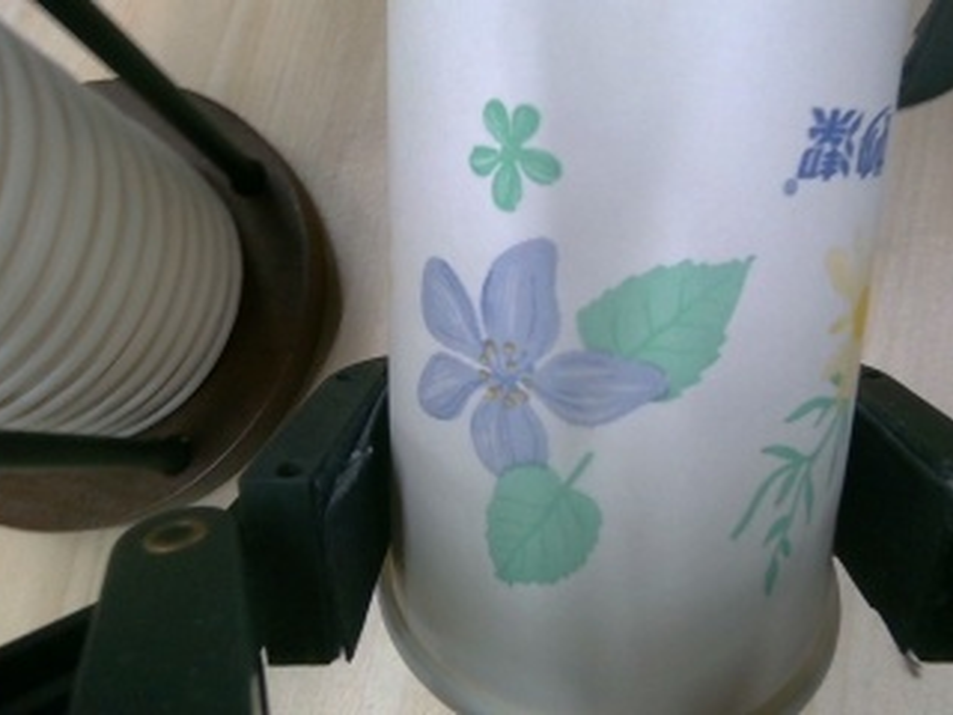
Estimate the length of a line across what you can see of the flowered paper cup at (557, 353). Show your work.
Actual size ≈ 4.5 cm
Opposite edges: (390, 352), (855, 357)
Size in the image = √((855 − 390)² + (357 − 352)²) = 465 px
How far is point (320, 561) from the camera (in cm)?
6.1
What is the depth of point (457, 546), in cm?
6.3
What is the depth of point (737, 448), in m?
0.06
